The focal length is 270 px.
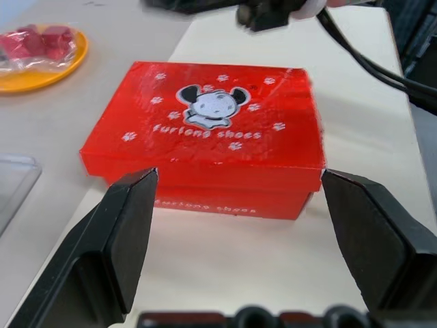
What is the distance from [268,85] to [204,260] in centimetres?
17.7

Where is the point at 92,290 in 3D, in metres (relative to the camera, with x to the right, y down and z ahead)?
(-0.029, 0.029, 0.061)

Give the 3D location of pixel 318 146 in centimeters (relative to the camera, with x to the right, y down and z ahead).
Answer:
(8.1, -1.5, 21.8)

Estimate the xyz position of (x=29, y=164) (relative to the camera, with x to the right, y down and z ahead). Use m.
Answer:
(-0.214, -0.001, 0.301)

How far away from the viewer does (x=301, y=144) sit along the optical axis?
220 millimetres

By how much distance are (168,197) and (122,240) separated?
0.186 meters

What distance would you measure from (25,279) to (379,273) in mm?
272

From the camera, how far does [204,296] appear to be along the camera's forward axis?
0.216 meters

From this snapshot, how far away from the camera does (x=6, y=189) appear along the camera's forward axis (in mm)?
281

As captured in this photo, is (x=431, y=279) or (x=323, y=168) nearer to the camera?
(x=431, y=279)

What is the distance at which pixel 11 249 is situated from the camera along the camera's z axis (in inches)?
9.57

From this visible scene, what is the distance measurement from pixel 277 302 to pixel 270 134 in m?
0.136

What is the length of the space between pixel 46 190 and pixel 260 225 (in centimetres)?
22.4

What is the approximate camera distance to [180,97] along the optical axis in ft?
0.856

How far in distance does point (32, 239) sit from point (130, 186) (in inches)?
9.32

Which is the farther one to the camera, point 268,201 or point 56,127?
point 56,127

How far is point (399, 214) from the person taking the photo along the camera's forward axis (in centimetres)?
6.7

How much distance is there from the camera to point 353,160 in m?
0.298

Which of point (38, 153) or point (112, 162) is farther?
point (38, 153)

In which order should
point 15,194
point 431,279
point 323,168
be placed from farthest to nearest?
point 15,194
point 323,168
point 431,279

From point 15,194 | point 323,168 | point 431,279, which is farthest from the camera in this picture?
point 15,194

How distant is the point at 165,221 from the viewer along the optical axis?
0.839ft

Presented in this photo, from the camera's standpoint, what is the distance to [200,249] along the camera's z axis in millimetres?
239
